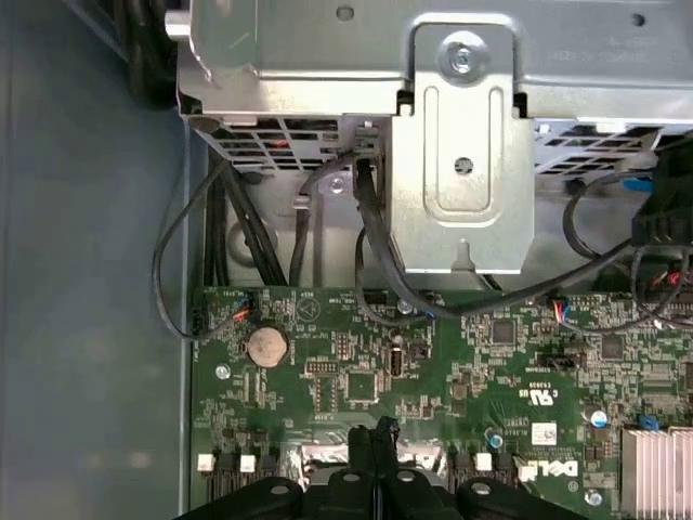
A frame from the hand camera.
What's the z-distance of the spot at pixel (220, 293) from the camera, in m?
0.226 meters
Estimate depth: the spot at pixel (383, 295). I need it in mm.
222 millimeters
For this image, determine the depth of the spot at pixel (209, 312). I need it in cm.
22.4 centimeters
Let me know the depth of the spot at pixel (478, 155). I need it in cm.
14.4 centimeters
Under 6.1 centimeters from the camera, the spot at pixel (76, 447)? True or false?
false
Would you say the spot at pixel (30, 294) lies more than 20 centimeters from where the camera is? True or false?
false
